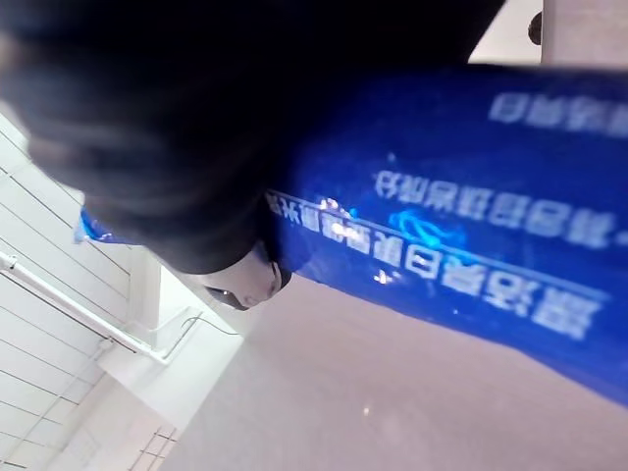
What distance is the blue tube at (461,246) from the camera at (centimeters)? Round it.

5 cm.

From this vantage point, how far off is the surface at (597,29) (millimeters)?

272 mm.

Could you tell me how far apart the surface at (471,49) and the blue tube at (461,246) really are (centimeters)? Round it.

4 cm.

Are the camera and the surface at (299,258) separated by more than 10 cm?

No.

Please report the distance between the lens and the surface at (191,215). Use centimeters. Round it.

6 cm.

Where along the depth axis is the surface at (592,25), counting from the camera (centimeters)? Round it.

27 cm.

